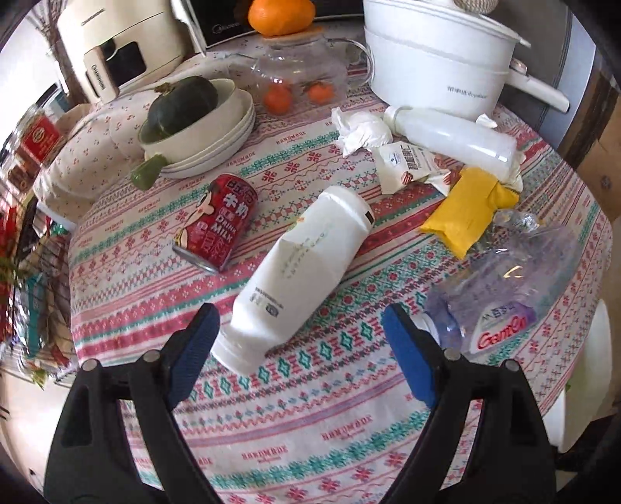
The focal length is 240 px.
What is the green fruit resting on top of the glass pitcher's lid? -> The fruit on the lid is orange, not green.
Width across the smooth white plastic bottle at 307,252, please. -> Somewhere near 0.054 m.
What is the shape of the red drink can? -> It is cylindrical.
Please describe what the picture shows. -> A two-fingered gripper is positioned over a table with a patterned cloth, on which bottles, a can, crumpled wrappers, stacked bowls and kitchen appliances are placed.
